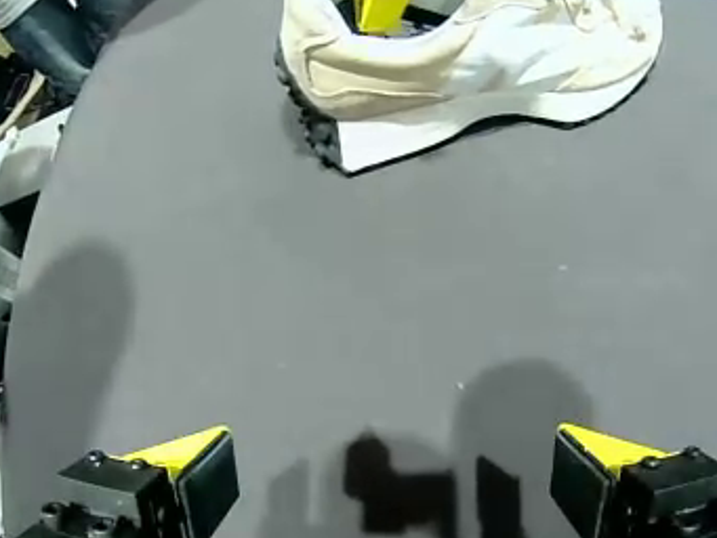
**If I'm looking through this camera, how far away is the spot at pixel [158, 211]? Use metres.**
The spot at pixel [158, 211] sits about 0.301 m away.

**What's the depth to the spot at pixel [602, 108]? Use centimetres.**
26.1 cm or so.

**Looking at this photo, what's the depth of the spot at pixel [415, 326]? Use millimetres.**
236 mm from the camera.

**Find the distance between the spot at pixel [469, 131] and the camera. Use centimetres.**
The camera is 28.2 cm from the spot at pixel [469, 131].

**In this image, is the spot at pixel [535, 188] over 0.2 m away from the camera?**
Yes

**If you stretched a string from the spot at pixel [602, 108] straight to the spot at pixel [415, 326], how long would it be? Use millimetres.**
Just about 200 mm.

